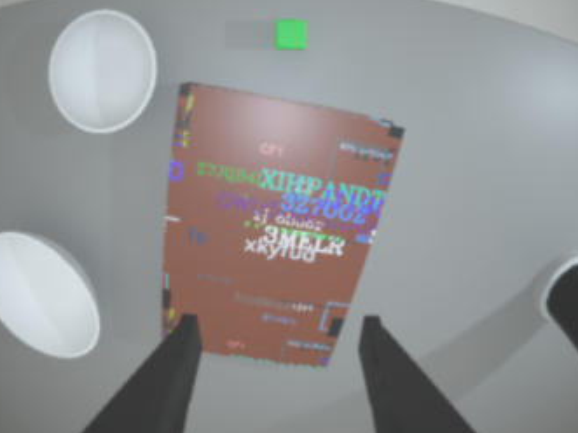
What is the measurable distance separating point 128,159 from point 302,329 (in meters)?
0.221

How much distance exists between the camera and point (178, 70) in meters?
0.270

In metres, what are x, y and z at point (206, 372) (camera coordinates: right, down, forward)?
(-0.096, 0.184, 0.401)

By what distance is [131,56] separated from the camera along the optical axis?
0.260 m

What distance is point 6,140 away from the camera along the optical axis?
0.939 ft

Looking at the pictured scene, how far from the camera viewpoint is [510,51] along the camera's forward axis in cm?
26.3

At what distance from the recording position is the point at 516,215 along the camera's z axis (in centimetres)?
32.6

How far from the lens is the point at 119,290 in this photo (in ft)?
1.161

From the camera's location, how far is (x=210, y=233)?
0.294 meters

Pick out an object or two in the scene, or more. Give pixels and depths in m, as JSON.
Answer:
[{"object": "bowl", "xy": [103, 70], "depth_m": 0.263}, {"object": "book", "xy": [269, 220], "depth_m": 0.290}, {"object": "block", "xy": [290, 34], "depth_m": 0.242}]

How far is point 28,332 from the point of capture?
1.105 feet

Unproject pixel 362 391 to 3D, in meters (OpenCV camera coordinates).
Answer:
(0.092, 0.218, 0.418)
